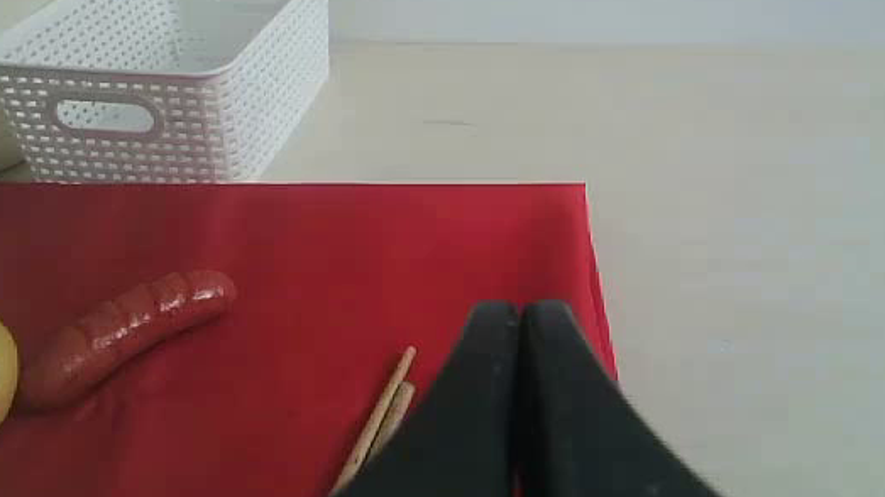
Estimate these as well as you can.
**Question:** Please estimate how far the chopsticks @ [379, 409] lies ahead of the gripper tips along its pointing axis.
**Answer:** approximately 0.187 meters

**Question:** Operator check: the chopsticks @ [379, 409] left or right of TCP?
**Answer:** left

